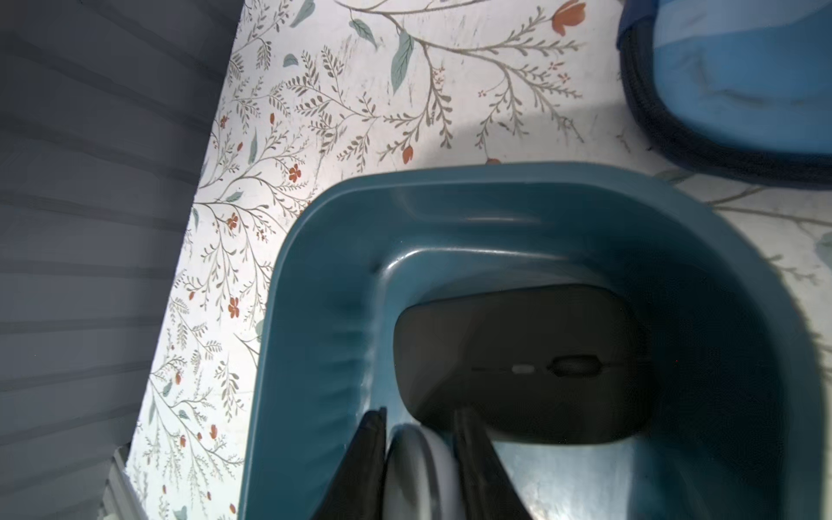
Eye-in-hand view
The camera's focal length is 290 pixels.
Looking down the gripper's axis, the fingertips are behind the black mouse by 1 inch.
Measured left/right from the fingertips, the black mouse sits 2 inches to the right.
